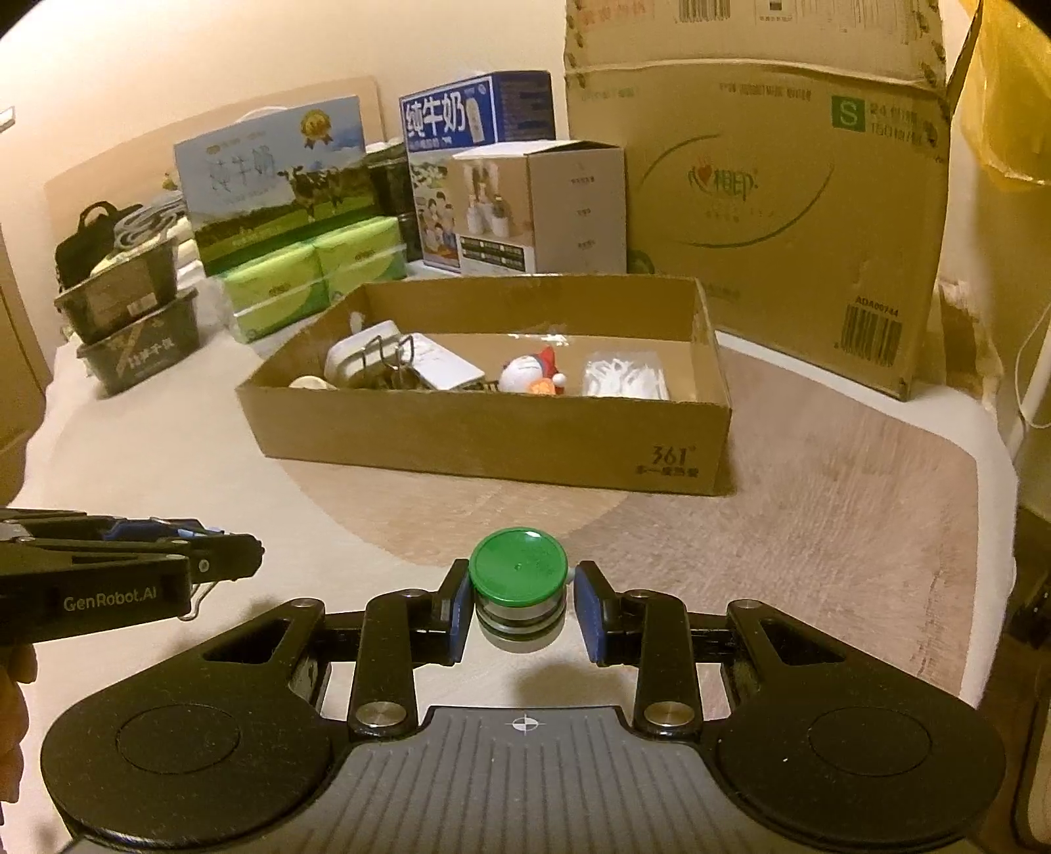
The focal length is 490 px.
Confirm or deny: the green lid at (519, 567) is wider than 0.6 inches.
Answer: Yes
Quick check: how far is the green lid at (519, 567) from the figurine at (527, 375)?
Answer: ~0.22 metres
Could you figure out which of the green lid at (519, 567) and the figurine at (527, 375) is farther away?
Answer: The figurine
